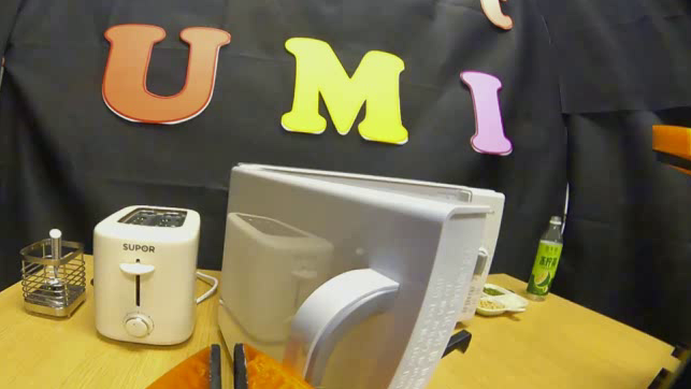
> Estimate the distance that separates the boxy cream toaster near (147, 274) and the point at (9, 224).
574 millimeters
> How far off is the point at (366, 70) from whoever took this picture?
858 millimeters
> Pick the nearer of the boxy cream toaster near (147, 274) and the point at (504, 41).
the boxy cream toaster near (147, 274)
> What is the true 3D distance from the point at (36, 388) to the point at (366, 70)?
955 millimeters
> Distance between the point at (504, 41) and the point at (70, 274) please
1395 millimeters
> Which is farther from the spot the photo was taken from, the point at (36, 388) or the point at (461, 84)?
the point at (461, 84)
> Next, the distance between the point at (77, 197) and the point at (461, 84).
1074 millimeters
